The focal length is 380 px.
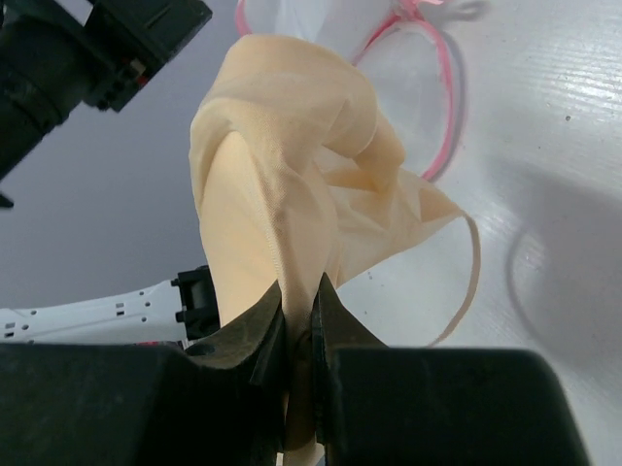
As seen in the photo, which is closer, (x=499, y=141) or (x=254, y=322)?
(x=254, y=322)

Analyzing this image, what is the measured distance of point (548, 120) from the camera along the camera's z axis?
0.797ft

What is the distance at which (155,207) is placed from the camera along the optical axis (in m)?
0.700

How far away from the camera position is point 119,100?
0.288m

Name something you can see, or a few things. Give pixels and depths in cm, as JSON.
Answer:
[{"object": "bra", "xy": [282, 175], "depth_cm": 12.2}]

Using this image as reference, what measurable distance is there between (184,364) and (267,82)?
0.414 ft

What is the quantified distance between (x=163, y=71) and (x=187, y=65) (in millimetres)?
37

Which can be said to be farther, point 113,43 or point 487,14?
point 487,14

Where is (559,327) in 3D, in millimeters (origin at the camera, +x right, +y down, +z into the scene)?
(150, 60, 236)

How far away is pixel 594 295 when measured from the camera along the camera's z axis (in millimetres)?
220

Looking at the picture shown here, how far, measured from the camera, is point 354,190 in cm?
20.1

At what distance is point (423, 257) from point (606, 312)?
142 millimetres

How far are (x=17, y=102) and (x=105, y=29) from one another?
2.81 inches

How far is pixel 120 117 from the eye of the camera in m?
0.598

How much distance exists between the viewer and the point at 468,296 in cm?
29.3

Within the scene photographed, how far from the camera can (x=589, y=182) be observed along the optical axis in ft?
0.731

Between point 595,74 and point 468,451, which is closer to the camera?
point 468,451

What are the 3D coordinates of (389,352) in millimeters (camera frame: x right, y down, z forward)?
(6, 11, 34)
